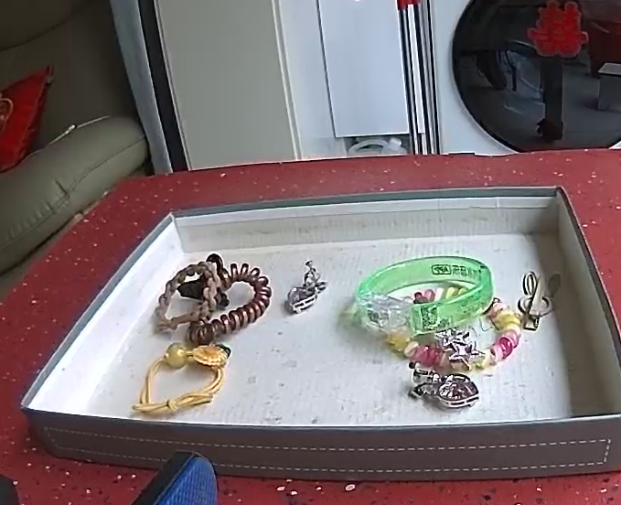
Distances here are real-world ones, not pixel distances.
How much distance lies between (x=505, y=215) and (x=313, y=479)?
0.756 feet

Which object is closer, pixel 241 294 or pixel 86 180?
pixel 241 294

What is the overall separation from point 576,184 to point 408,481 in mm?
319

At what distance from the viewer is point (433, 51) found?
4.062ft

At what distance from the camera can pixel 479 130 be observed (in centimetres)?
130.1

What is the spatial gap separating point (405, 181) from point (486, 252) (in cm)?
15.2

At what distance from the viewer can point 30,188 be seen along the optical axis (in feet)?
3.216

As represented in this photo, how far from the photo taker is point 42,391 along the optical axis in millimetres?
280

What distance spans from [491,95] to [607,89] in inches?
11.06

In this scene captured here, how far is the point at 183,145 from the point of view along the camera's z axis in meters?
1.224

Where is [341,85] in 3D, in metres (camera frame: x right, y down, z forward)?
(0.066, -0.421, 1.386)

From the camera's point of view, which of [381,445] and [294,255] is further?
[294,255]

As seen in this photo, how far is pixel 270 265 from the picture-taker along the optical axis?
0.401 metres

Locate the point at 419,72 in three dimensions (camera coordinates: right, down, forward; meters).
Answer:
(0.208, -0.368, 1.093)

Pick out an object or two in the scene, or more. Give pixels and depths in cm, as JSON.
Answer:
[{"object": "small metal clip", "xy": [538, 298], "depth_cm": 30.4}]

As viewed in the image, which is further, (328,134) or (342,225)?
(328,134)

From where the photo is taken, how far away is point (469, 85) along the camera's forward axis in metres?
1.252

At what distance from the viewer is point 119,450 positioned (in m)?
0.253
